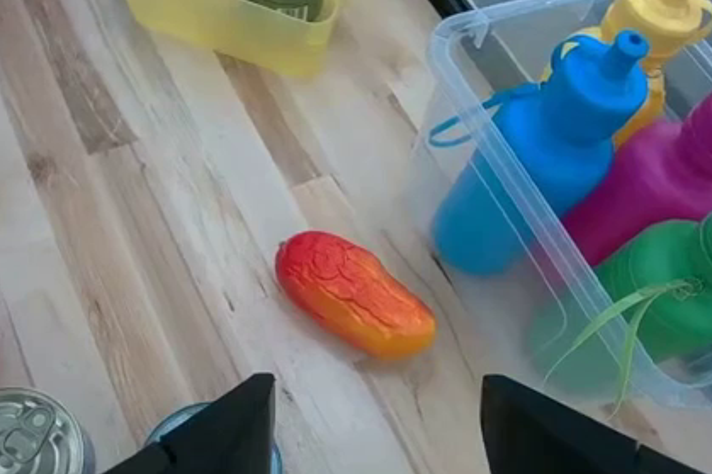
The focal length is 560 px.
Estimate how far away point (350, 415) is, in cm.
38.0
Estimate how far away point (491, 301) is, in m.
0.43
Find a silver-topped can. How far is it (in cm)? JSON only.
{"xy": [4, 451], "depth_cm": 30.4}
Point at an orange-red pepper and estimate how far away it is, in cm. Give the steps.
Location: (335, 281)
Opposite edges: (289, 241), (418, 349)
Apparent span = sqrt((418 - 289)^2 + (349 - 241)^2) = 168 px
Real span: about 11.3 cm
Distance from the camera = focal length * real span / apparent span = 560 * 11.3 / 168 = 37.7 cm
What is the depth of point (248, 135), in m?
0.46
